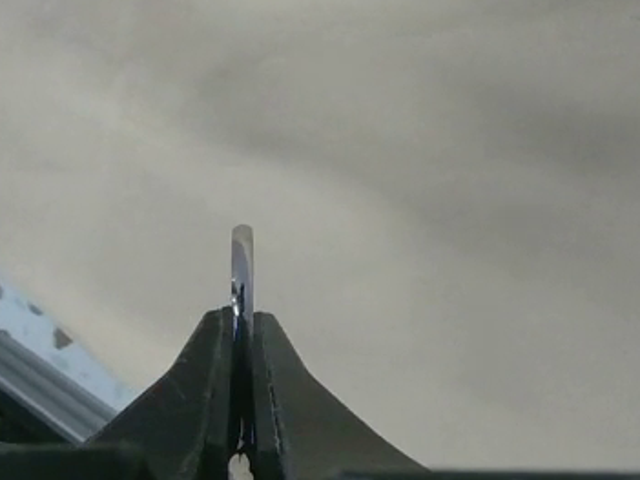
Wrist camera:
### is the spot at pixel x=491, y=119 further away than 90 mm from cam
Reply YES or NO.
YES.

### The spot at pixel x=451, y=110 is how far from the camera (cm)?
Maybe 22.9 cm.

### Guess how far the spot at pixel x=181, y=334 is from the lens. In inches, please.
I'd estimate 13.4 in.

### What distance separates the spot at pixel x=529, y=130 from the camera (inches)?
That's 8.6 in.

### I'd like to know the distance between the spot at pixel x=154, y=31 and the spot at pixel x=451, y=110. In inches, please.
I'd say 5.1 in.

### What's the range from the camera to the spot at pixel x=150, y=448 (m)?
Close to 0.078 m.

